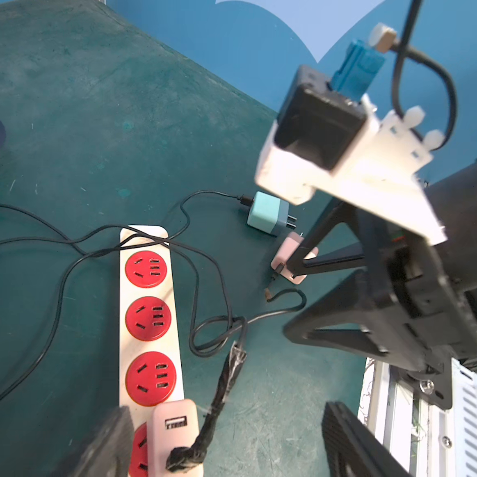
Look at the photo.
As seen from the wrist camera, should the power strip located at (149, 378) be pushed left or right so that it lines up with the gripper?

right

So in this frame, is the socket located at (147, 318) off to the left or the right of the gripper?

left

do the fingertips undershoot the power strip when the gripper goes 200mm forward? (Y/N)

N

